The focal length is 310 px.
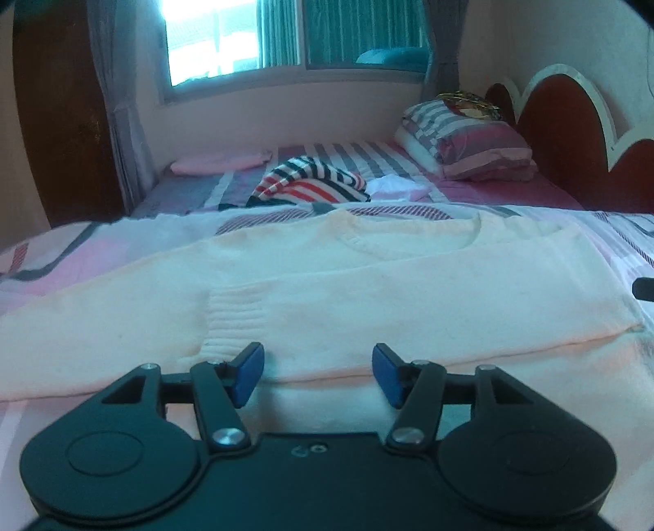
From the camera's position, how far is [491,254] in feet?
0.801

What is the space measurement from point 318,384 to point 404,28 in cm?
230.6

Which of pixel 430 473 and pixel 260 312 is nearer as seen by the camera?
pixel 430 473

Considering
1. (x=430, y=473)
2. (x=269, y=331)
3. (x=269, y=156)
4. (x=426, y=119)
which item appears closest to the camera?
(x=430, y=473)

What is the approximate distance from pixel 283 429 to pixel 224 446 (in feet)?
0.284

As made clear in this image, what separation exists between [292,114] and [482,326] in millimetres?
1659

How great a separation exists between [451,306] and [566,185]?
140.7cm

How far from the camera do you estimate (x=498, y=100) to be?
1345mm

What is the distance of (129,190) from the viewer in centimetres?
146.4

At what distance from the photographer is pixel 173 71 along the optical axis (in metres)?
1.364

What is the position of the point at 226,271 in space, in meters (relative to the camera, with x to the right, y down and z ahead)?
(-0.076, -0.006, 0.242)

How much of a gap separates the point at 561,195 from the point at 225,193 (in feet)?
4.764

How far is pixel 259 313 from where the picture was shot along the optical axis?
0.201m

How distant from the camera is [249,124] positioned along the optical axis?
1.522m

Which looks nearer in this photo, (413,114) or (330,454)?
(330,454)

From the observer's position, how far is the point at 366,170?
1224mm

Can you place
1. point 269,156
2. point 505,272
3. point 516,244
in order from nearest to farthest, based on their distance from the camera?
1. point 505,272
2. point 516,244
3. point 269,156

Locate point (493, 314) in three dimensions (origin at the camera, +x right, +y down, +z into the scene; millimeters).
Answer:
(122, 25, 191)

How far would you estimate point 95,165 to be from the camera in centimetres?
143.3

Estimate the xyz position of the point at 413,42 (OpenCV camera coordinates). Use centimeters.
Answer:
(64.5, -163.8, 157.8)

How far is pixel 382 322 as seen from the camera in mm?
193

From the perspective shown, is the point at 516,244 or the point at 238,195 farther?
the point at 238,195

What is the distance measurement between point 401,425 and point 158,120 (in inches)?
74.58
